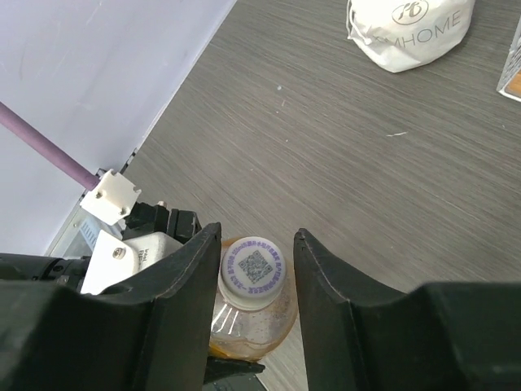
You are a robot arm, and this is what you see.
Question: On the screen, which way vertically is the white bag at pixel column 402, row 34 from the white cap at pixel column 252, row 276? Up or down?
Answer: up

Question: Would going 26 inches forward take the gripper's fingertips beyond the white bag at pixel column 402, row 34? Answer yes or no.
Answer: yes

Question: which way do i move the gripper sideways to line up with the white bag at pixel column 402, row 34?
Answer: right

